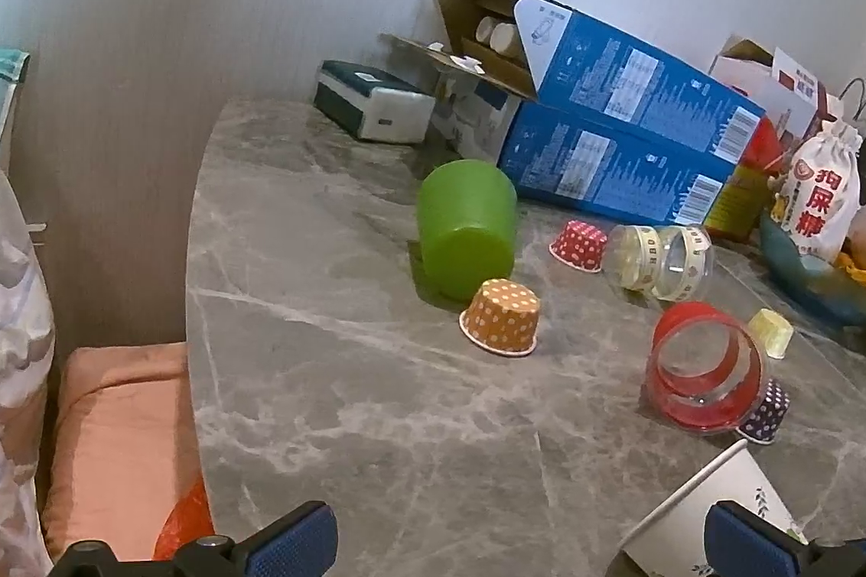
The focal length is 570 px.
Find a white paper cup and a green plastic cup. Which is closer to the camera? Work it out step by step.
White paper cup: pixel (665, 546), depth: about 20.3 cm
Green plastic cup: pixel (466, 200), depth: about 36.0 cm
Comparison: 20.3 < 36.0
Closer: white paper cup
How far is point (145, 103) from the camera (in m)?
0.536
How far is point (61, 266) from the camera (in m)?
0.599
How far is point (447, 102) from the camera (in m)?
0.653
